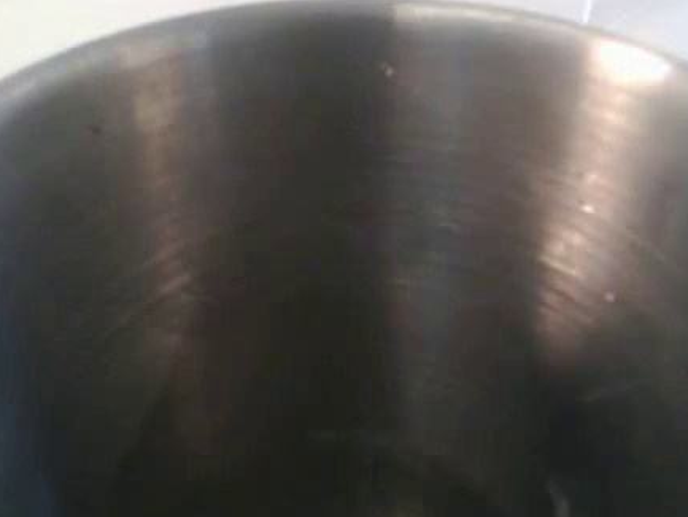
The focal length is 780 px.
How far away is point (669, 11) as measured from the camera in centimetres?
37.5

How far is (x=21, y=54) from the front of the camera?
349 mm

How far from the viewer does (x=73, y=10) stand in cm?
38.5

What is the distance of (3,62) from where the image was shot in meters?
0.344

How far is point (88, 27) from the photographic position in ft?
1.210

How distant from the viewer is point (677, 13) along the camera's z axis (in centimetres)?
37.4
